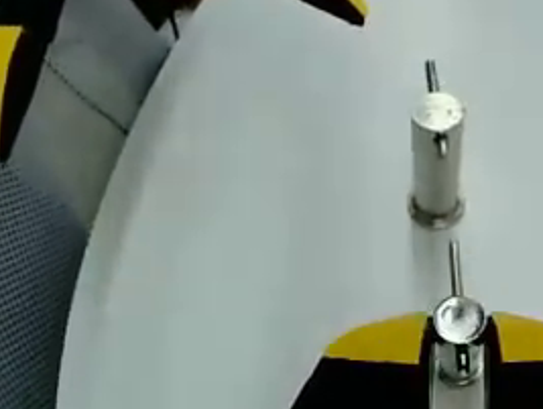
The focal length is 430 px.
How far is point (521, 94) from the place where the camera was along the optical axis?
0.212 m

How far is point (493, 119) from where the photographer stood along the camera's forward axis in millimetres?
208

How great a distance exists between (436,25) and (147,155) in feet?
0.704

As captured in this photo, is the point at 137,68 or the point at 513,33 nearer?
the point at 513,33

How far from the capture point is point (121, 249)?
0.757ft

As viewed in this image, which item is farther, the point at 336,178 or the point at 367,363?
the point at 336,178

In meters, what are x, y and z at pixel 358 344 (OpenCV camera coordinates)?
(0.018, 0.032, 0.094)

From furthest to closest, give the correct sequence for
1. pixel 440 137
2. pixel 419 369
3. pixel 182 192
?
1. pixel 182 192
2. pixel 440 137
3. pixel 419 369

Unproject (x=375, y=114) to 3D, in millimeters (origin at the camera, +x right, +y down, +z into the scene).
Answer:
(58, -50, 233)

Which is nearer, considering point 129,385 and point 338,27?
point 129,385

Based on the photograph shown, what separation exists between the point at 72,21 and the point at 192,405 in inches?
9.96

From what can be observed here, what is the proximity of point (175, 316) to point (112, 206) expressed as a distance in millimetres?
85

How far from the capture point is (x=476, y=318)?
0.107m

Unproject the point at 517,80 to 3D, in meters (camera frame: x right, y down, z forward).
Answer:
(0.144, -0.073, 0.218)

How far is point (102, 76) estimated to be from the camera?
293mm

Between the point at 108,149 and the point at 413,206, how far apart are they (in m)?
0.216

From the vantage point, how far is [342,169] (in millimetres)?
218

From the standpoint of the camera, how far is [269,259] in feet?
0.663

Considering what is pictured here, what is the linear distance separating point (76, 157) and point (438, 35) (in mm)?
264

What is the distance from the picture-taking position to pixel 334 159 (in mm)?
224

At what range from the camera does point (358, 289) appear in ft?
0.592

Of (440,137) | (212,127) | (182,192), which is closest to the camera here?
(440,137)

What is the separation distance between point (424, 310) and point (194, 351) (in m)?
0.102
